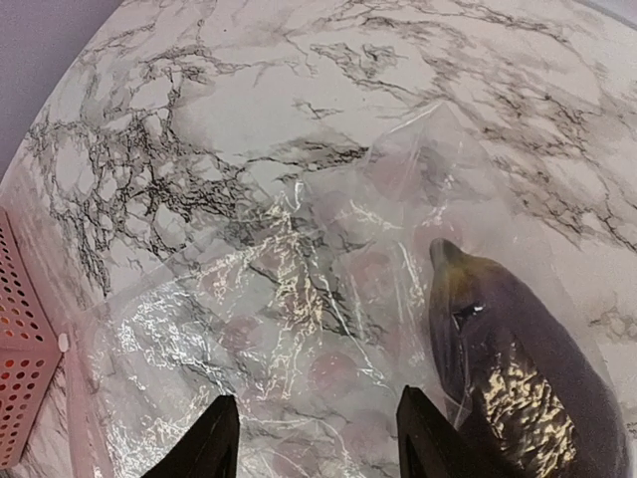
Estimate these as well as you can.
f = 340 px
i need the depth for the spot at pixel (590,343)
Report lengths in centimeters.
around 13 cm
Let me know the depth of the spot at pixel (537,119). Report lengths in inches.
around 7 in
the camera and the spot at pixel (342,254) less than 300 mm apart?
yes
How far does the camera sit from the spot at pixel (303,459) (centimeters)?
around 16 cm
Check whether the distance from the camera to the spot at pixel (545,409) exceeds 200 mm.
no
